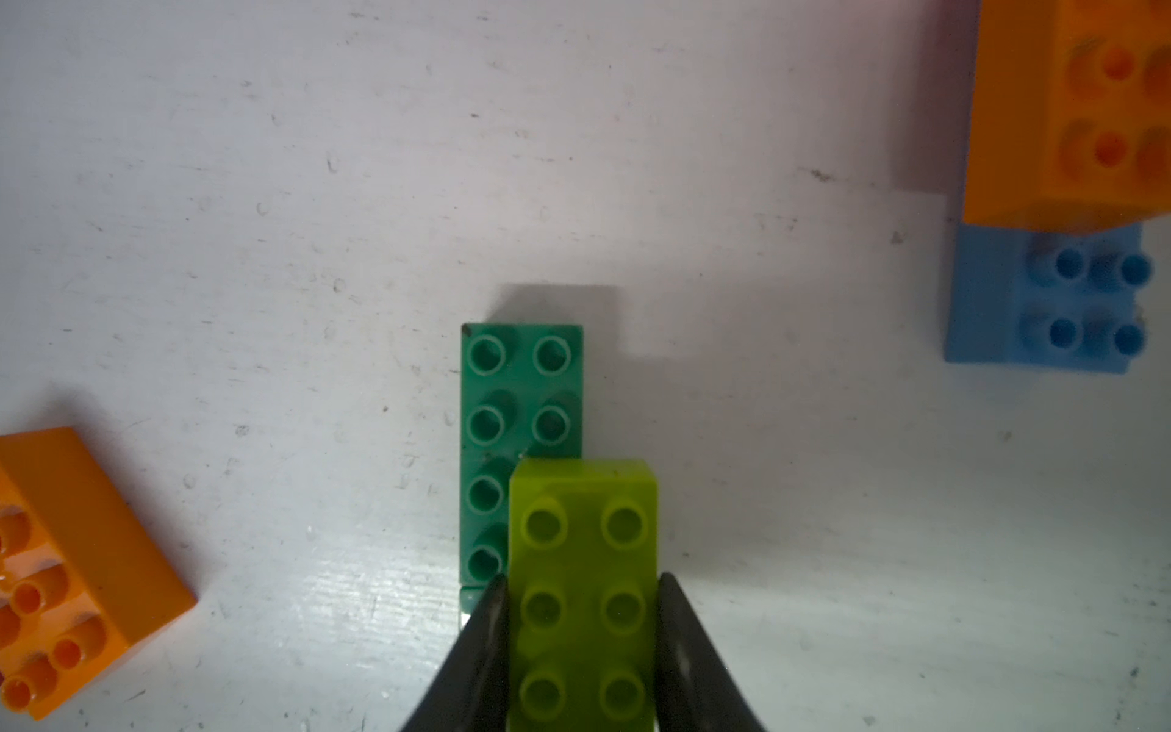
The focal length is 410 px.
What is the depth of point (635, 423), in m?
0.114
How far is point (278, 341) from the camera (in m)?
0.110
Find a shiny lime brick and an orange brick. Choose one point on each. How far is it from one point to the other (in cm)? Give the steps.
Shiny lime brick: at (583, 512), depth ≈ 8.5 cm
Orange brick: at (1067, 133), depth ≈ 8.2 cm
Offset in the image plane ≈ 12.1 cm
Depth offset = 8.5 − 8.2 = 0.3 cm
Distance = √(offset in the image plane² + depth offset²) = √(12.1² + 0.3²) = 12.1 cm
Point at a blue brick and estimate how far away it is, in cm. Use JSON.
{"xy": [1043, 291], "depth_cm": 9.6}
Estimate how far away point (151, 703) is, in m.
0.114
